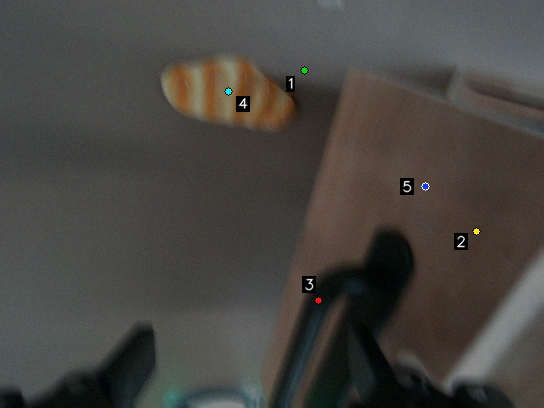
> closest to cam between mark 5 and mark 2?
That's mark 2.
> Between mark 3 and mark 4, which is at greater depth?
Mark 4 lies farther out.
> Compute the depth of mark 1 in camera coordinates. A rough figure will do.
It's 353 millimetres away.
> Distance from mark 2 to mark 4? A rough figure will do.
253 millimetres or so.
